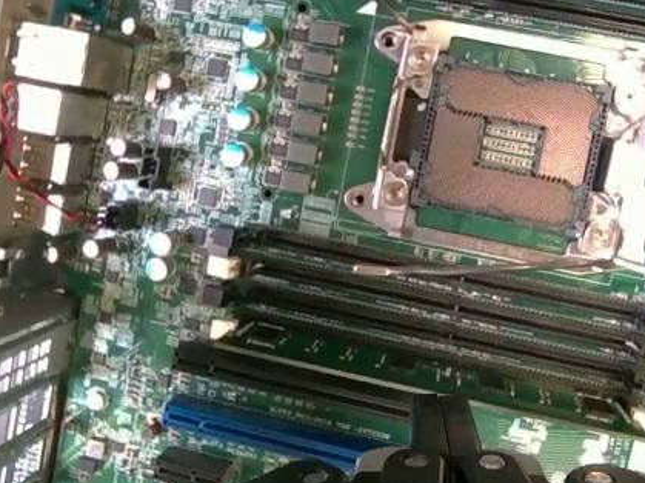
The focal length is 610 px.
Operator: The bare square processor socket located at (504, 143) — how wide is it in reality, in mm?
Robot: 58 millimetres.
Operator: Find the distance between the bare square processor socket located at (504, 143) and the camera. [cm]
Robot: 20.8 centimetres.
